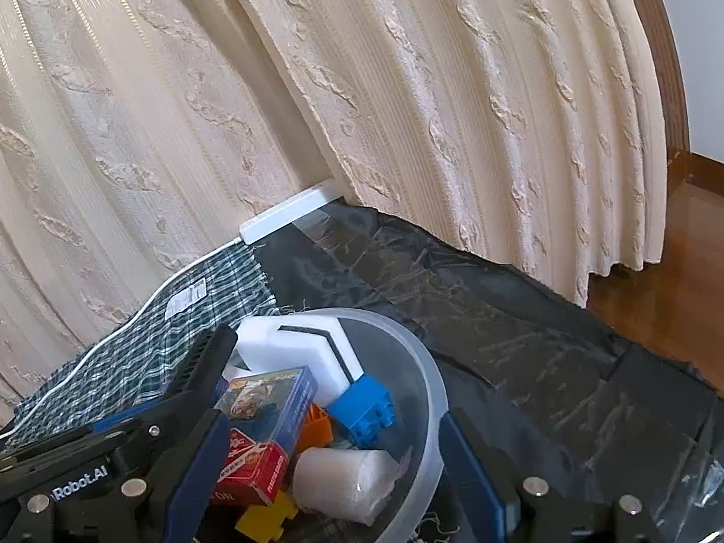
What's the distance to the white plastic roll from the camera position?
Answer:
Roughly 15.6 cm from the viewpoint.
Find a blue brick and give the pixel.
Answer:
(365, 410)
Find the curtain. Give the pixel, then the depth in cm.
Answer:
(224, 95), 48.1 cm
